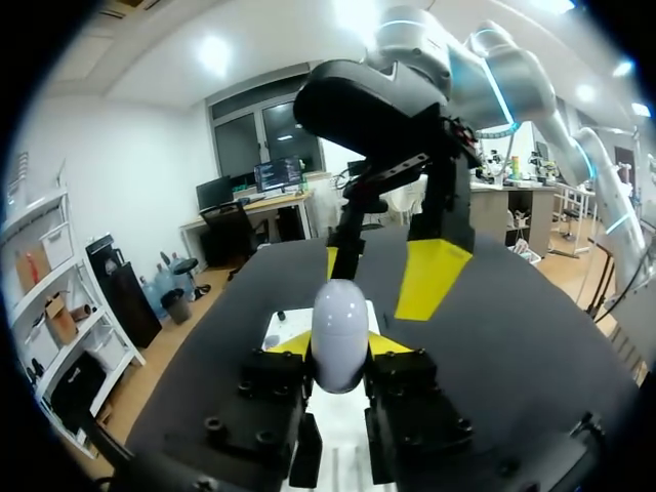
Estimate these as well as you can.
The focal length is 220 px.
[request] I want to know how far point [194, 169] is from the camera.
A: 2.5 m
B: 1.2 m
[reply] A: 2.5 m
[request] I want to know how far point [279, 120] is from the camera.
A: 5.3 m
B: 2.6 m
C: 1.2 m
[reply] B: 2.6 m
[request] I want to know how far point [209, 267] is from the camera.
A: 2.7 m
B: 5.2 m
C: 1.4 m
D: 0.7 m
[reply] A: 2.7 m
